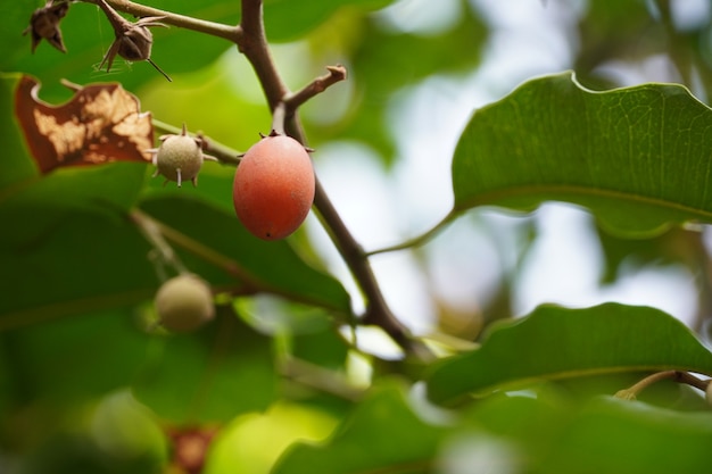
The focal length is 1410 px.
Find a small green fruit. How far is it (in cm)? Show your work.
Pixel: (179, 158)
Edges: (152, 159), (215, 158)
Size in the image = sqrt((215 - 152)^2 + (159 - 158)^2) = 63 px
Physical size: about 1.1 cm
Depth = focal length * physical size / size in the image = 1410 * 1.1 / 63 = 24.6 cm
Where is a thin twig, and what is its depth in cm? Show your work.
Pixel: (417, 238)
Edges: (367, 256), (457, 214)
Size in the image = sqrt((457 - 367)^2 + (256 - 214)^2) = 99 px
Physical size: about 2.1 cm
Depth = focal length * physical size / size in the image = 1410 * 2.1 / 99 = 29.9 cm
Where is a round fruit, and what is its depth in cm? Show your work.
Pixel: (274, 186)
Edges: (265, 239), (282, 135)
Size in the image = sqrt((282 - 265)^2 + (239 - 135)^2) = 105 px
Physical size: about 1.7 cm
Depth = focal length * physical size / size in the image = 1410 * 1.7 / 105 = 22.8 cm
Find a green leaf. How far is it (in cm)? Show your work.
Pixel: (248, 249)
Edges: (146, 199), (348, 306)
Size in the image = sqrt((348 - 146)^2 + (306 - 199)^2) = 229 px
Physical size: about 5.0 cm
Depth = focal length * physical size / size in the image = 1410 * 5.0 / 229 = 30.8 cm
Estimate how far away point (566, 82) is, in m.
0.262
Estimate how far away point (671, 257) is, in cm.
44.3
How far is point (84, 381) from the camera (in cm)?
35.7
